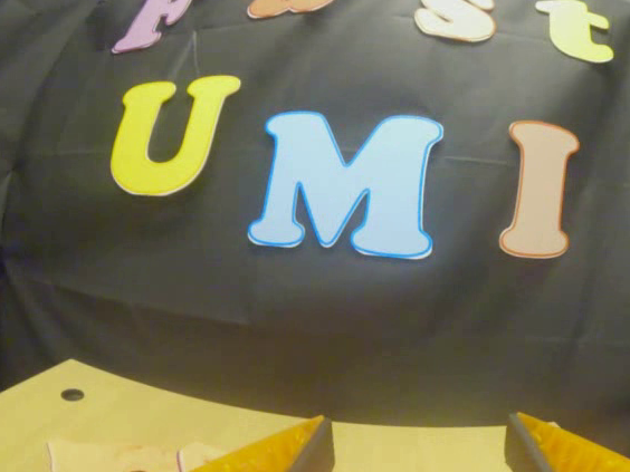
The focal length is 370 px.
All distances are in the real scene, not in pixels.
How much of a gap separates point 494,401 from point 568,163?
22.17 inches

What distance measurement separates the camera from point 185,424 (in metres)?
0.515

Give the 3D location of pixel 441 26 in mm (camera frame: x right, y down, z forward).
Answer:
(231, -534, 625)

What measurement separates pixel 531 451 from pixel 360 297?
536mm

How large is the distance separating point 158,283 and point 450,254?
578 millimetres

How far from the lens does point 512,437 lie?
10.7 cm

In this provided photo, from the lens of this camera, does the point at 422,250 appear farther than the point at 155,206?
No

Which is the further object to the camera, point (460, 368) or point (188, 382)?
point (188, 382)

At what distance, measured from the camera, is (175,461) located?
1.308 ft

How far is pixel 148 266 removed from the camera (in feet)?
2.268

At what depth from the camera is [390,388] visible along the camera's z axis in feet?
1.964

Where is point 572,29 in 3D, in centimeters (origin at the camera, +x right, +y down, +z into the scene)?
(54.0, -59.2, 54.6)

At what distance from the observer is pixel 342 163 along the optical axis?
639 millimetres

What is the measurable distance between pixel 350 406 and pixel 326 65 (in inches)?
30.21

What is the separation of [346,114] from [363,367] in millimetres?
537

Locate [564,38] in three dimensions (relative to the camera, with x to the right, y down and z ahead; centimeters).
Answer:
(51.1, -54.7, 55.1)

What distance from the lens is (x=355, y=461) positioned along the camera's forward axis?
0.441 metres

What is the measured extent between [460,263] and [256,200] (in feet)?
1.303

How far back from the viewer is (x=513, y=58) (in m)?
0.582

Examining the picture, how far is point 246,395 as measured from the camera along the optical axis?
2.091 ft

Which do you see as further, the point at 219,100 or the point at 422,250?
the point at 219,100
